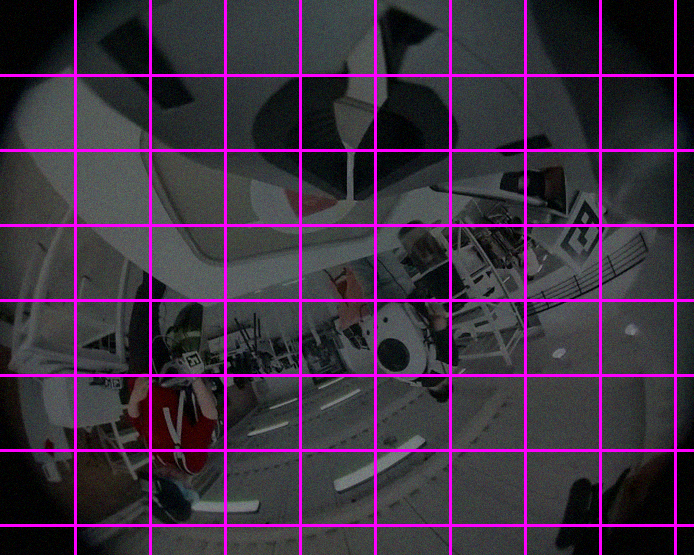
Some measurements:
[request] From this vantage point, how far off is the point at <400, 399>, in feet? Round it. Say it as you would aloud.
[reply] ten feet
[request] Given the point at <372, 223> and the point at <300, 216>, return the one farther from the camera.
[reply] the point at <372, 223>
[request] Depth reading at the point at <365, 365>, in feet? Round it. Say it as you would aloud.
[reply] sixteen feet
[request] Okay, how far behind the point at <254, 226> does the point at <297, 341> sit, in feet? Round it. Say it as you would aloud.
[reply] fifteen feet
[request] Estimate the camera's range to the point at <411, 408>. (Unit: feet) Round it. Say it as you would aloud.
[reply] nine feet
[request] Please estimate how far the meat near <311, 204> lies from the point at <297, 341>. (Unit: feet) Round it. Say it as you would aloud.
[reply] eighteen feet
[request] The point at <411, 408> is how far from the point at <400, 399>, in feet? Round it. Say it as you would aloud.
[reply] one foot
